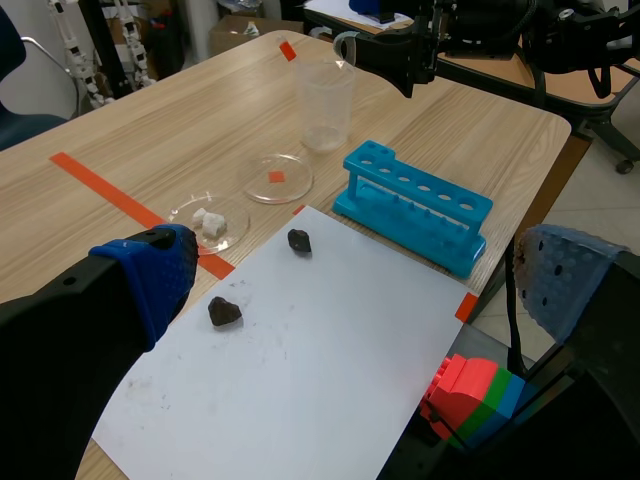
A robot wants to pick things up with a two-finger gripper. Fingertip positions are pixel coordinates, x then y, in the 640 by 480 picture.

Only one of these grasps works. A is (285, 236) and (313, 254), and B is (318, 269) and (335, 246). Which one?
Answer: A

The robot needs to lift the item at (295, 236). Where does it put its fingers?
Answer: [[290, 265], [306, 226]]

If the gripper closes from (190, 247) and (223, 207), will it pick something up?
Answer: Yes

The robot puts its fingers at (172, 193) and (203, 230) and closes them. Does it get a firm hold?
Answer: No

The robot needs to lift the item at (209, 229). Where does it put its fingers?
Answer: [[192, 207], [225, 246]]

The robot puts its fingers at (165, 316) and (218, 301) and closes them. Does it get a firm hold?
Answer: No

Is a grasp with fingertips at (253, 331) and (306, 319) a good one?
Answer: No

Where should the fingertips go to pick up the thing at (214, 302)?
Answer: [[199, 321], [250, 305]]

